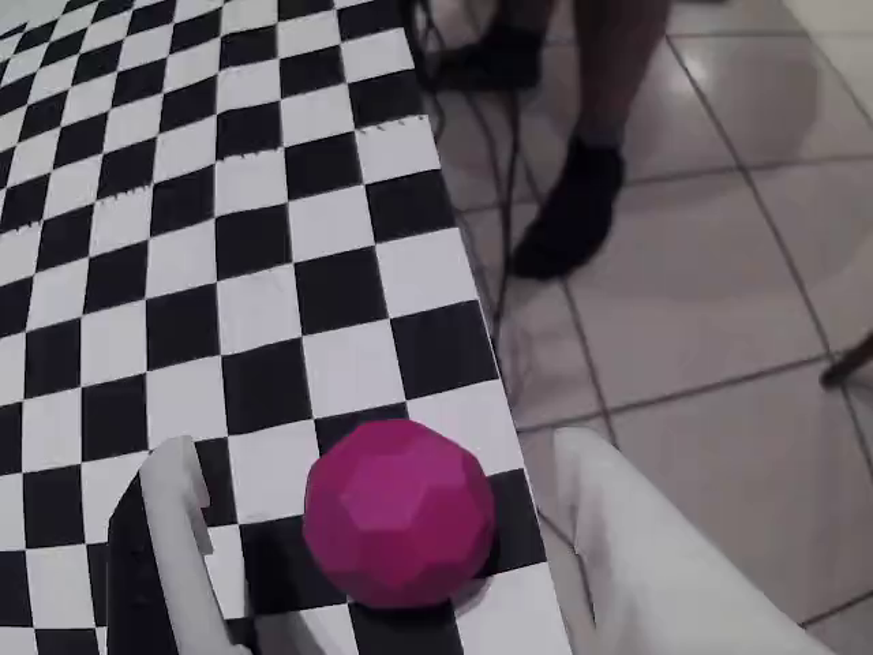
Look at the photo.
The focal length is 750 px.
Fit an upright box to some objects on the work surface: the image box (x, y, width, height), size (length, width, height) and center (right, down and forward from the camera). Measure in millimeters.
1. pink faceted ball: [303, 420, 192, 189]; [31, 30, 32]; [-6, 35, 128] mm

